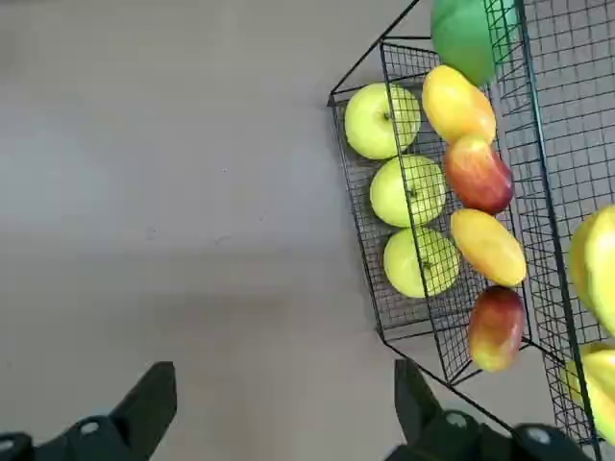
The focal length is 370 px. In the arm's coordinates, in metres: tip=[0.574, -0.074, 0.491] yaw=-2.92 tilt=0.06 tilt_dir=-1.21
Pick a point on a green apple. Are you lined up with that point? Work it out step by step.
Green apple: pixel (424, 175)
Spot straight below the gripper: (307, 247)
Offset right in the picture ~ 0.171 m
Offset up in the picture ~ 0.112 m
Picture right, in the arm's axes = (cos(yaw), sin(yaw)) = (cos(-2.92), sin(-2.92)) = (-0.976, -0.220)
Picture up, in the arm's axes = (-sin(yaw), cos(yaw)) = (0.220, -0.976)
Move = offset right * picture right + offset up * picture up = 0.171 * (-0.976, -0.220) + 0.112 * (0.220, -0.976) = (-0.142, -0.147) m
Target = tip + move = (0.574, -0.074) + (-0.142, -0.147) = (0.432, -0.221) m
Distance to move = sqrt((-0.142)**2 + (-0.147)**2) = 0.204 m
Lined up (within 0.02 m)? 0.204 >= 0.02, so no
